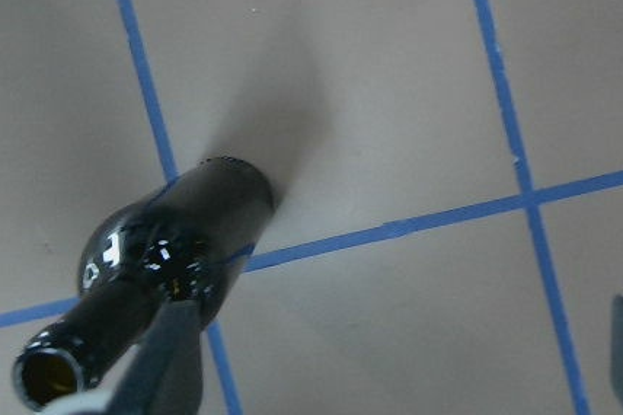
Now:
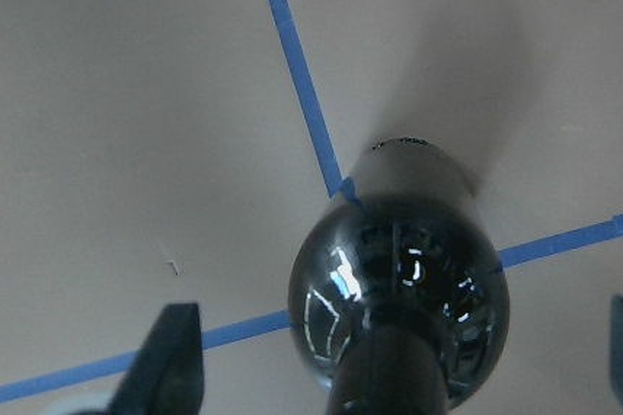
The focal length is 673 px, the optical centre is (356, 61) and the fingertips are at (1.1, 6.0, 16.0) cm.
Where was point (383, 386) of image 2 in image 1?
[93, 315]
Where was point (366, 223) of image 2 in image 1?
[139, 220]
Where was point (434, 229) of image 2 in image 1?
[182, 230]
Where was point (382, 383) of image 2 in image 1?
[94, 313]
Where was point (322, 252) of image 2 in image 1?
[104, 235]
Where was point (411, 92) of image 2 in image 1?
[235, 122]
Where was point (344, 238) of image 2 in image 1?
[121, 228]
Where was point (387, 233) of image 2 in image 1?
[149, 229]
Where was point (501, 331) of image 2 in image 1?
[220, 293]
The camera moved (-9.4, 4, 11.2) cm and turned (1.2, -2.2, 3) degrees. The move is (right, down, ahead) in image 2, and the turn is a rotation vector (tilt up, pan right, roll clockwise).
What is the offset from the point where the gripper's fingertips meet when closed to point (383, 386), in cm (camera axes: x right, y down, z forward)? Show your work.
Same point in image 1: (93, 315)
Lens distortion: small
Corrected for the turn = (93, 315) rotated by (-1.2, 2.2, -3) degrees = (134, 340)
Disparity in x = 134 - 383 = -249 px
Pixels from centre = 134 - 356 = -222 px
Depth = (focal length * move right - pixels from centre * move ahead) / disparity = (673 * (-9.4) - (-222) * 11.2) / (-249) = (-6326.2 - (-2486.4)) / (-249) = -3839.8 / (-249) = 15.4 cm
Right of the camera = (x - centre x) * depth / focal length = (383 - 356) * 15.4 / 673 = 0.6 cm
Down from the camera = (y - centre y) * depth / focal length = (386 - 61) * 15.4 / 673 = 7.4 cm
Offset = (right, down, depth) - fingertips = (0.6, 7.4, 15.4) - (1.1, 6.0, 16.0) = (-0.5, 1.4, -0.6) cm
Would the fingertips close on that exact spot? maybe
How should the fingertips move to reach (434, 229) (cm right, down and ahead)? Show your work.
Same point in image 1: (182, 230)
Lens distortion: small
Corrected for the turn = (182, 230) rotated by (-1.2, 2.2, -3) degrees = (218, 252)
Disparity in x = 218 - 434 = -216 px
Pixels from centre = 218 - 356 = -138 px
Depth = (focal length * move right - pixels from centre * move ahead) / disparity = (673 * (-9.4) - (-138) * 11.2) / (-216) = (-6326.2 - (-1545.6)) / (-216) = -4780.6 / (-216) = 22.1 cm
Right of the camera = (x - centre x) * depth / focal length = (434 - 356) * 22.1 / 673 = 2.6 cm
Down from the camera = (y - centre y) * depth / focal length = (229 - 61) * 22.1 / 673 = 5.5 cm
Offset = (right, down, depth) - fingertips = (2.6, 5.5, 22.1) - (1.1, 6.0, 16.0) = (1.5, -0.5, 6.1) cm
Would the fingertips close on that exact spot? no
